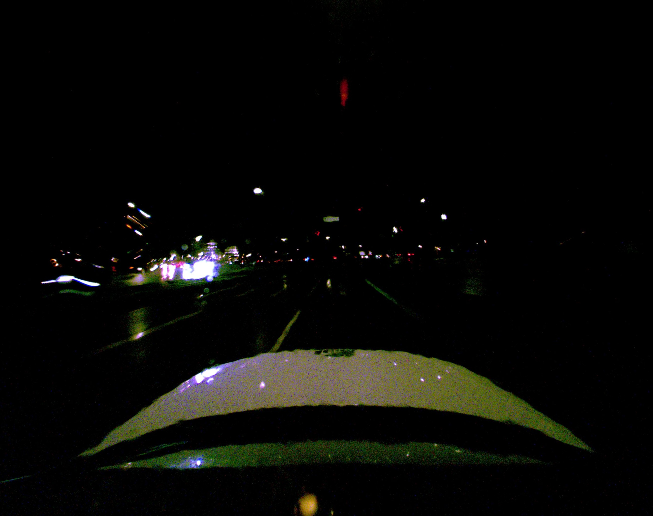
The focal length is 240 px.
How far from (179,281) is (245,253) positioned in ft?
23.0

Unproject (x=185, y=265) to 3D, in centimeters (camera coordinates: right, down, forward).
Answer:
(-2642, 165, 4430)

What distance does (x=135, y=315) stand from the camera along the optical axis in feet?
23.1

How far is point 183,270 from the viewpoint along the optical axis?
1729 inches

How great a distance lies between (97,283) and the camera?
65.6 ft

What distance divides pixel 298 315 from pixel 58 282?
22.4 meters

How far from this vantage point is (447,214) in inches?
1333

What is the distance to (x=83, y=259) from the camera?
167 ft

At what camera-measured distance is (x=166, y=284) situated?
15.3m

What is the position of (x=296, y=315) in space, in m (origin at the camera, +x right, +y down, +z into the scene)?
(-0.95, 1.60, 6.75)

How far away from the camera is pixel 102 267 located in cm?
2575

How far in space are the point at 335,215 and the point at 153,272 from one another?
107 ft

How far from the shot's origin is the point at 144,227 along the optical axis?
85.8 ft

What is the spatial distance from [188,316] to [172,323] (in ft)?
2.36

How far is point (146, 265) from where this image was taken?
3900 centimetres

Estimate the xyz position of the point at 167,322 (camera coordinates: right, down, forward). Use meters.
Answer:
(-4.03, 1.62, 6.03)
